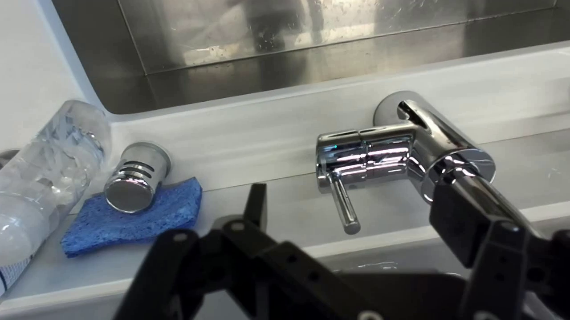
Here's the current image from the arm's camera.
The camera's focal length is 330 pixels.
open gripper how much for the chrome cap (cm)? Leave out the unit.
3.8
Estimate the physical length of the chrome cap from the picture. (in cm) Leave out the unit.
6.7
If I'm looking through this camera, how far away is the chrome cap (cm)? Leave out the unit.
26.8
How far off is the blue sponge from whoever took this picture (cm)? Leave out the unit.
27.9
